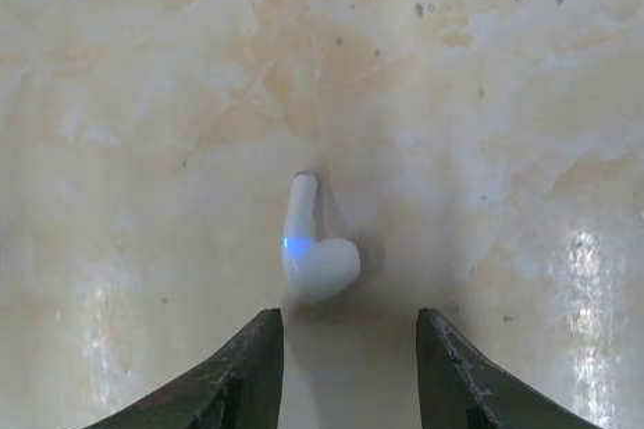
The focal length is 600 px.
Along the gripper's pointing direction, the white earbud at column 323, row 265 lies ahead of the fingertips by 12 mm.
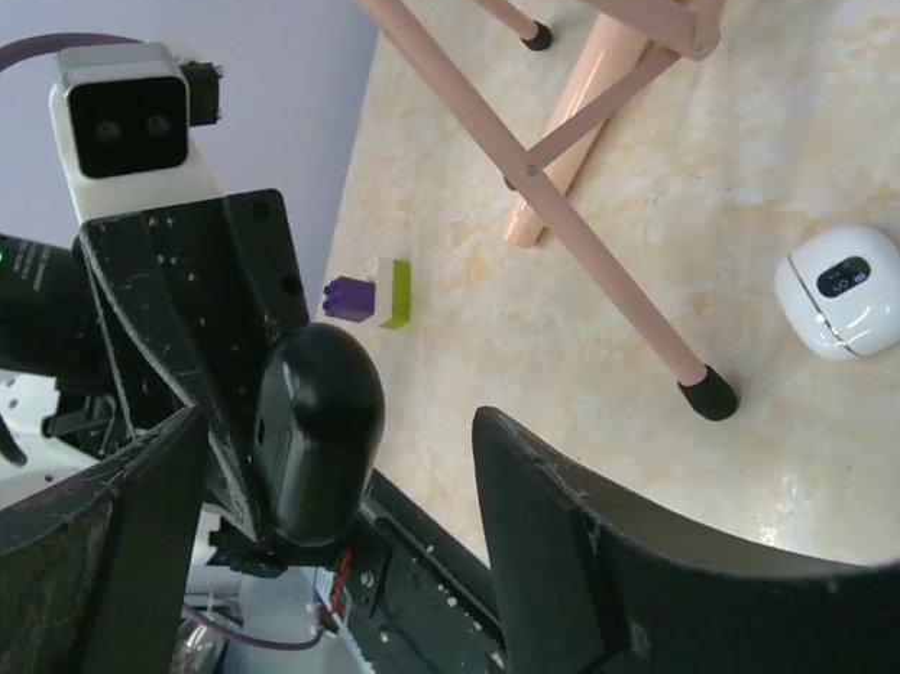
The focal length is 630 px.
Along the gripper's pointing direction, the charging case at column 850, row 284 lies ahead of the fingertips by 91 mm.
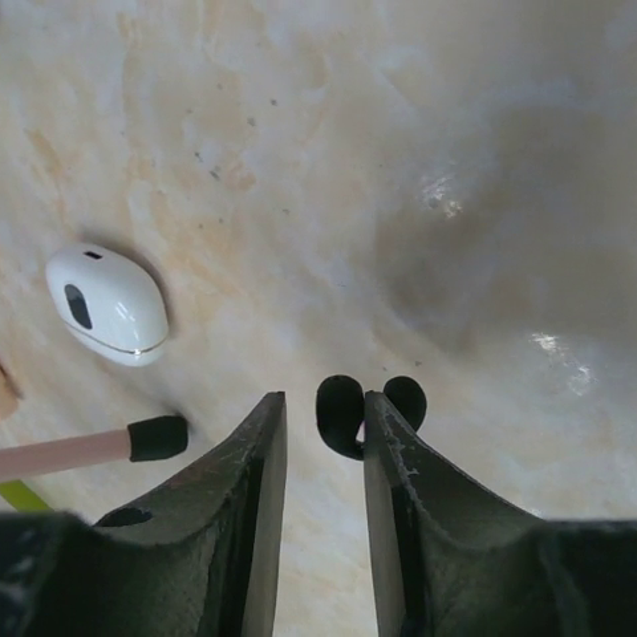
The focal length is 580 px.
Along the gripper's pointing direction, the charging case at column 108, row 301 lies ahead of the fingertips by 57 mm.
